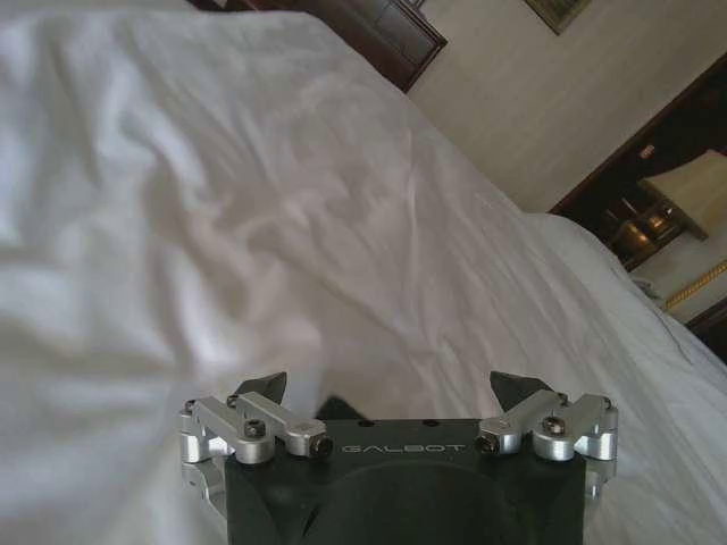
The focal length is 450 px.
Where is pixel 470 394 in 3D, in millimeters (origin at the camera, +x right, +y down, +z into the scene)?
(90, 100, 388)

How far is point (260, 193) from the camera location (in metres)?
0.37

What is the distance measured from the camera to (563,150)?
3455mm

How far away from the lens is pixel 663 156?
10.651ft

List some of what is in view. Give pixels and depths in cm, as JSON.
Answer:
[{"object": "T-shirt", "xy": [334, 407], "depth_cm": 24.2}]

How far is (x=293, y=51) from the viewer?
86.2cm

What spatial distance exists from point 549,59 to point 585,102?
0.43 metres

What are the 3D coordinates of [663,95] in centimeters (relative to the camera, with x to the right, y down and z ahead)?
(216.8, -133.7, 323.8)

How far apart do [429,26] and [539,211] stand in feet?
5.78

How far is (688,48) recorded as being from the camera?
10.113 ft

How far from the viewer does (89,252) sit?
8.43 inches

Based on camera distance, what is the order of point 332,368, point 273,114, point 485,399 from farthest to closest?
point 273,114, point 485,399, point 332,368

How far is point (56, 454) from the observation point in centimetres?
15.2

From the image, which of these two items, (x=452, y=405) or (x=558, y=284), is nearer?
(x=452, y=405)

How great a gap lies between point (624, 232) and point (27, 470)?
275.3 centimetres

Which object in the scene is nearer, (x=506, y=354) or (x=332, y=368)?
(x=332, y=368)

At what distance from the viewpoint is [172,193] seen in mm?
292

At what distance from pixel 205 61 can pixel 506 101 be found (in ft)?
10.67
